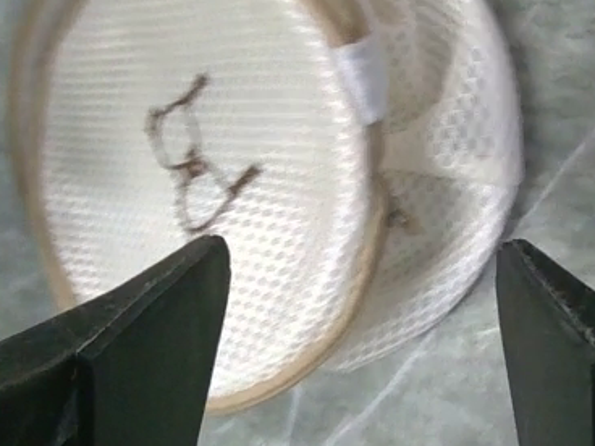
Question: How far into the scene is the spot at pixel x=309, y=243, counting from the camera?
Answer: 21.3 cm or so.

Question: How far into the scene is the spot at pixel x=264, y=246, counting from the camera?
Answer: 22.6 cm or so.

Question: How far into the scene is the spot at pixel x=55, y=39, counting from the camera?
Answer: 27.7 cm or so.

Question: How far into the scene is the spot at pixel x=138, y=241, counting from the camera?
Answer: 26.4 cm or so.

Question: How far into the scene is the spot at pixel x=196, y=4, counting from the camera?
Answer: 23.3 cm or so.

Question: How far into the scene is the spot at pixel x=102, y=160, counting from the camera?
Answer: 27.6 cm or so.

